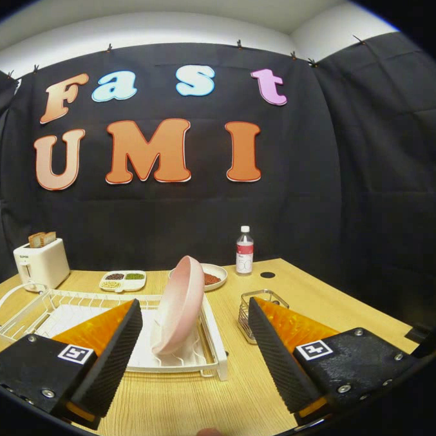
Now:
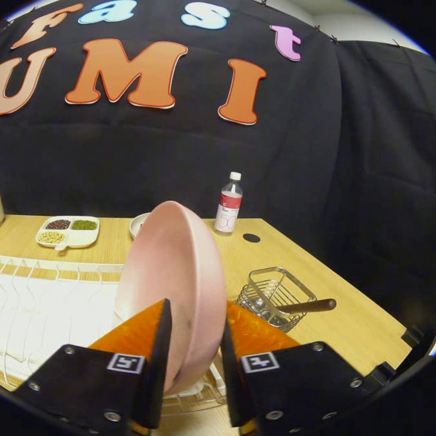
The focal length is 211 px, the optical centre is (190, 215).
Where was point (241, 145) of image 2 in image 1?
[251, 200]
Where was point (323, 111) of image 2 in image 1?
[318, 149]
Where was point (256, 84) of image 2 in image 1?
[253, 141]
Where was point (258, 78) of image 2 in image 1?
[254, 135]
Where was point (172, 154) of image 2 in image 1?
[197, 217]
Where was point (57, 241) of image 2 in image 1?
[115, 287]
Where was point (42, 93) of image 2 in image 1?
[84, 173]
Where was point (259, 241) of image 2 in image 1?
[274, 276]
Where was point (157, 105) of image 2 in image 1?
[178, 180]
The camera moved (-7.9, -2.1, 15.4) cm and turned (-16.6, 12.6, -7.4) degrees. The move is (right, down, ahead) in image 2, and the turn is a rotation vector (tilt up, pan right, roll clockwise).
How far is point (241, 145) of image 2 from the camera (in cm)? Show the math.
Same point in image 1: (251, 200)
Lens distortion: too large to triangulate
Depth ≈ 65.2 cm
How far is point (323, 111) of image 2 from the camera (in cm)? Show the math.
Same point in image 1: (318, 149)
Lens distortion: too large to triangulate
Depth ≈ 65.4 cm
